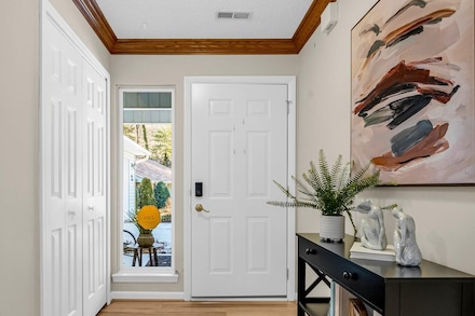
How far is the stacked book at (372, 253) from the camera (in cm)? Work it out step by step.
Endpoints: (349, 249), (395, 254)
Physical span ≈ 18.5 cm
Apparent span = √((395 − 349)² + (254 − 249)²) = 46 px
Focal length ≈ 380 px
Distance from the camera = focal length × physical span / apparent span = 380 × 18.5 / 46 = 152.8 cm
